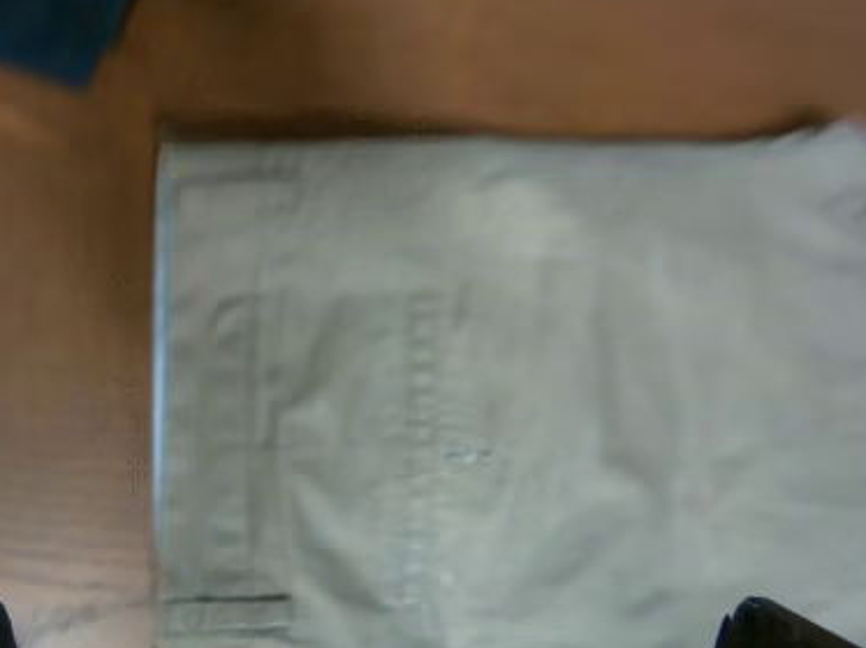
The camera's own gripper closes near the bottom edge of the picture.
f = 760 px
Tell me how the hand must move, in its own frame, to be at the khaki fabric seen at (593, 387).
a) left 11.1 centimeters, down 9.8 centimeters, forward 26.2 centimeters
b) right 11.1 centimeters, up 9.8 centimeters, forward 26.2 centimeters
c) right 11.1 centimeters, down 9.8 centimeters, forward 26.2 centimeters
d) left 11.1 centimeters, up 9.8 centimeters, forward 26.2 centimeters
c)
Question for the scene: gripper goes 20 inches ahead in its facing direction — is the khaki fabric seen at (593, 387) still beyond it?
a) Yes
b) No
b)
